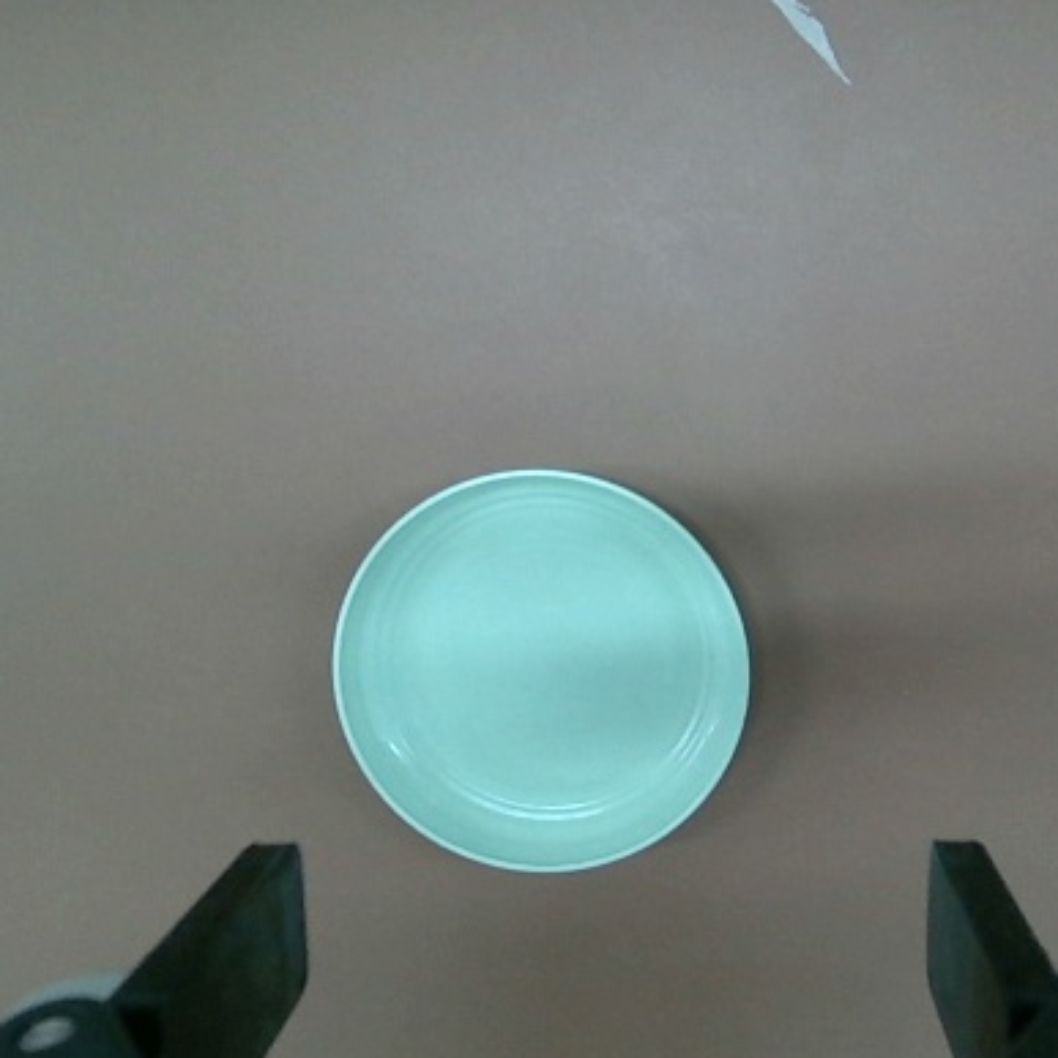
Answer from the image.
The breadth of the green plate is about twenty centimetres.
Seen from the camera, the green plate lies at a depth of fifty-two centimetres.
